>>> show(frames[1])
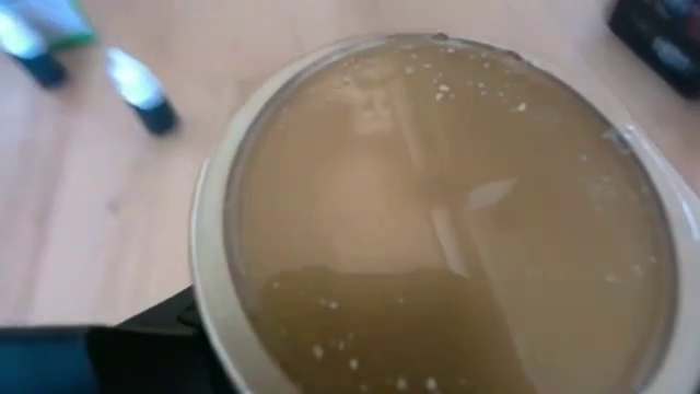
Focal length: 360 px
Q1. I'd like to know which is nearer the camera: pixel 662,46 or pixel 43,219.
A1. pixel 43,219

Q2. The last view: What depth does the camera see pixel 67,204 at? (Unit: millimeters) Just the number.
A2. 180

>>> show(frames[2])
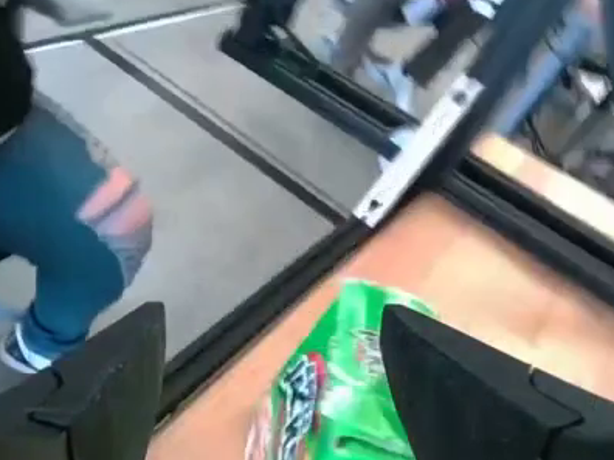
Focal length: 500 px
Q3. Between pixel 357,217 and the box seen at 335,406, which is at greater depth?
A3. pixel 357,217

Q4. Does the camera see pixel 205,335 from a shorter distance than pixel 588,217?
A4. Yes.

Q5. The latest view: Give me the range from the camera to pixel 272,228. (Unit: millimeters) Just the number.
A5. 1596

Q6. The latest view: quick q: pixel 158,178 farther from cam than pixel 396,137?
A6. Yes.

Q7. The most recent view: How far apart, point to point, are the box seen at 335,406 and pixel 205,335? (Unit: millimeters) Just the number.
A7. 159

